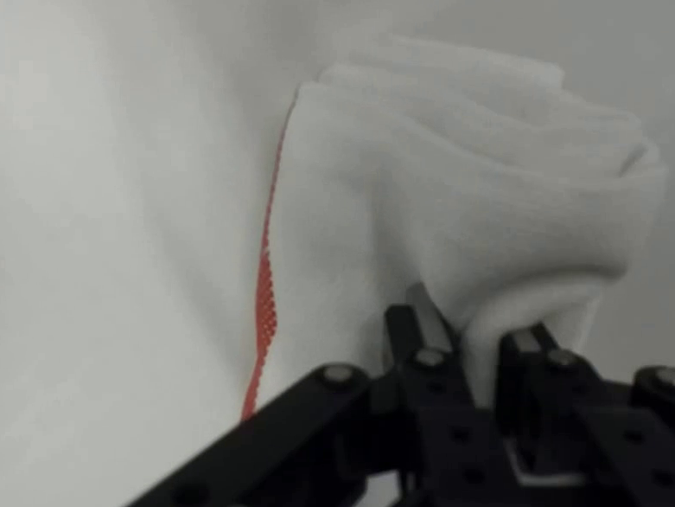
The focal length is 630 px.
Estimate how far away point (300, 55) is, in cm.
18.9
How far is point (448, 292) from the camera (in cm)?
15.0
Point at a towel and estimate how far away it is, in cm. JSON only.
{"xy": [469, 184], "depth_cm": 14.7}
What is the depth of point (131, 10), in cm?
19.9
